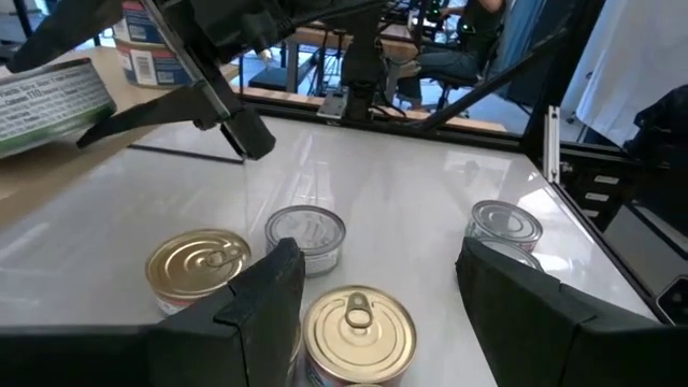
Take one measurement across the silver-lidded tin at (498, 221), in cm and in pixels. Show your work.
Actual size ≈ 8.3 cm
Edges: (472, 215), (541, 233)
Size in the image = √((541 − 472)² + (233 − 215)²) = 71 px
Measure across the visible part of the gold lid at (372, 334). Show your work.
Actual size ≈ 8.3 cm
Edges: (304, 334), (415, 334)
Size in the image = 415 − 304 = 111 px
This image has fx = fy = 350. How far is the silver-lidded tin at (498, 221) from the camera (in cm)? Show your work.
Depth = focal length × actual size / size in the image = 350 × 8.3 / 71 = 40.9 cm
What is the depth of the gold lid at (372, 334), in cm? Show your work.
Depth = focal length × actual size / size in the image = 350 × 8.3 / 111 = 26.2 cm
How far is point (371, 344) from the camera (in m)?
0.254
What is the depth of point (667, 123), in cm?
66.2
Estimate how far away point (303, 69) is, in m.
2.345
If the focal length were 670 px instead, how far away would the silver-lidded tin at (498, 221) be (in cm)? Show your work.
Depth = focal length × actual size / size in the image = 670 × 8.3 / 71 = 78.3 cm
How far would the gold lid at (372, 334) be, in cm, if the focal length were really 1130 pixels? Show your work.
Depth = focal length × actual size / size in the image = 1130 × 8.3 / 111 = 84.5 cm
